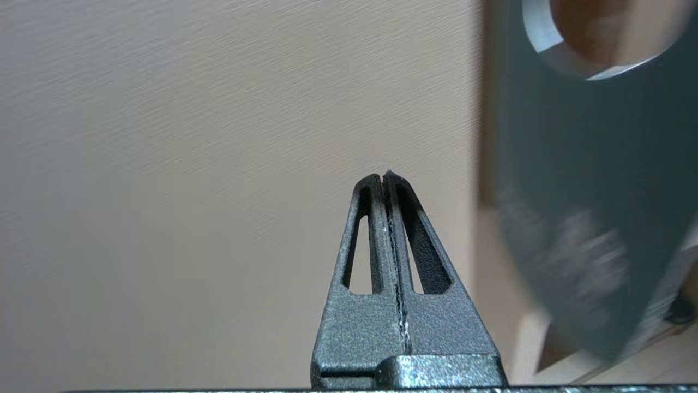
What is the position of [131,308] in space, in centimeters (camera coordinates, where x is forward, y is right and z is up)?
(18.3, -11.2, -5.5)

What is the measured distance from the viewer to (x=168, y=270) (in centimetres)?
18.0

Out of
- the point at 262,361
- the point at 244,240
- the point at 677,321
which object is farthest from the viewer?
the point at 677,321

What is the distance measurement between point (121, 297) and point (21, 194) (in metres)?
0.066

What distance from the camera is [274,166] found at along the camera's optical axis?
0.557 ft

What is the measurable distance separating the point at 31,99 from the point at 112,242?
2.59 inches

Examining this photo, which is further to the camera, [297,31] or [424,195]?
[424,195]

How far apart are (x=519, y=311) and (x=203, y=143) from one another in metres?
0.331

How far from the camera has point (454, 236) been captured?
24.5 cm

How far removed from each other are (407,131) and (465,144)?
0.039m

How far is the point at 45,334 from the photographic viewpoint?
0.568ft

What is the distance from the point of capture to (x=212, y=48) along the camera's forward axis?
0.136m

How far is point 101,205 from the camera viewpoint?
151 millimetres

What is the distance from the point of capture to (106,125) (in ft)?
0.448

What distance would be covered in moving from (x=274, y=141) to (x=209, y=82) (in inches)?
1.43

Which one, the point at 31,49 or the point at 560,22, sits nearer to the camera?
the point at 31,49

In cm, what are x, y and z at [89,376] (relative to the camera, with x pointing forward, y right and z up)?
(19.6, -14.4, -9.6)

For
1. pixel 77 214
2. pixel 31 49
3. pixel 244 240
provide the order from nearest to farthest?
pixel 31 49 → pixel 77 214 → pixel 244 240

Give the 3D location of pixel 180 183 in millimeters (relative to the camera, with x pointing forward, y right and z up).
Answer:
(158, -75, 8)

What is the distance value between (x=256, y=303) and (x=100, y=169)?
111mm

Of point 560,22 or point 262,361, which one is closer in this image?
point 560,22

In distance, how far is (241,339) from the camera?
22.5cm

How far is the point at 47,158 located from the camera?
135 millimetres
